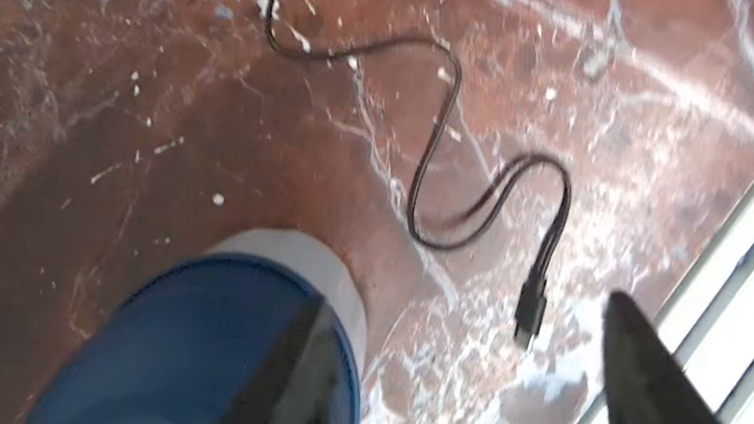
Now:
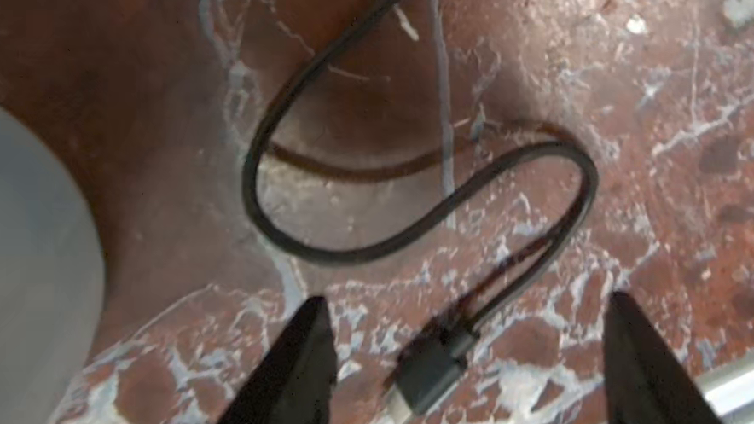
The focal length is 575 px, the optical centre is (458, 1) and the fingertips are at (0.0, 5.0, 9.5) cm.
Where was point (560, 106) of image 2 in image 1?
[535, 144]
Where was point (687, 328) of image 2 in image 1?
[661, 243]
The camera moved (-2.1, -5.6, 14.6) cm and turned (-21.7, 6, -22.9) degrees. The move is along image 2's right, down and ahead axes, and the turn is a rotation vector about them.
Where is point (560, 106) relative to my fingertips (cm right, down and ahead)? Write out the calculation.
Match in image 1: (535, 144)
Lens distortion: small
Corrected for the turn = (535, 144) rotated by (21.7, -6, 22.9) degrees = (457, -66)
Parallax in y = -66 - 106 = -172 px
Pixels from centre = -66 - 1 = -67 px
Depth = (focal length * move down - pixels from centre * move ahead) / parallax = (575 * (-5.6) - (-67) * 14.6) / (-172) = (-3220 - (-978.2)) / (-172) = -2241.8 / (-172) = 13.0 cm
Right of the camera ~ 2.3 cm
Down from the camera ~ 2.2 cm
Offset = (right, down, depth) - fingertips = (2.3, 2.2, 13.0) - (0.0, 5.0, 9.5) = (2.3, -2.8, 3.5) cm
Is that point where the fingertips would close? no
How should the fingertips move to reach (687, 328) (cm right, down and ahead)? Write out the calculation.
Match in image 1: (661, 243)
Lens distortion: small
Corrected for the turn = (661, 243) rotated by (21.7, -6, 22.9) degrees = (524, 55)
Parallax in y = 55 - 328 = -273 px
Pixels from centre = 55 - 1 = 54 px
Depth = (focal length * move down - pixels from centre * move ahead) / parallax = (575 * (-5.6) - 54 * 14.6) / (-273) = (-3220 - 788.4) / (-273) = -4008.4 / (-273) = 14.7 cm
Right of the camera ~ 5.9 cm
Down from the camera ~ 7.9 cm
Offset = (right, down, depth) - fingertips = (5.9, 7.9, 14.7) - (0.0, 5.0, 9.5) = (5.9, 2.9, 5.2) cm
Is that point where the fingertips would close? no
